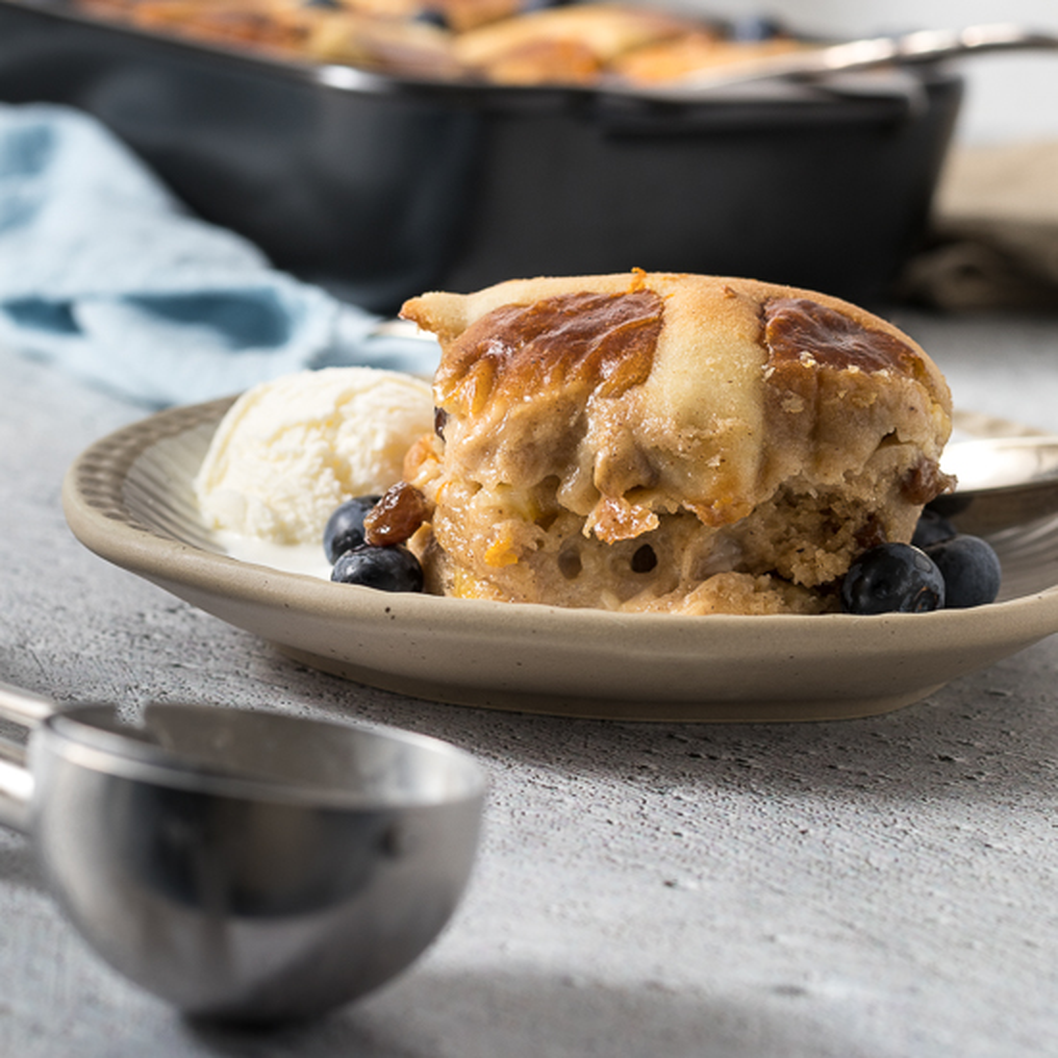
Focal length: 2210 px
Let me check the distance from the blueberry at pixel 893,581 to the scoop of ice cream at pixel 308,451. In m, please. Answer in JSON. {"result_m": 0.108}
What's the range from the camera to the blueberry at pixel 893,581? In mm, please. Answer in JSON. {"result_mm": 297}
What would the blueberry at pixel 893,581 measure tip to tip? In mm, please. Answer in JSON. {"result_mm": 14}
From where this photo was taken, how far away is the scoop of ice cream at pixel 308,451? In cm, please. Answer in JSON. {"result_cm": 36.1}
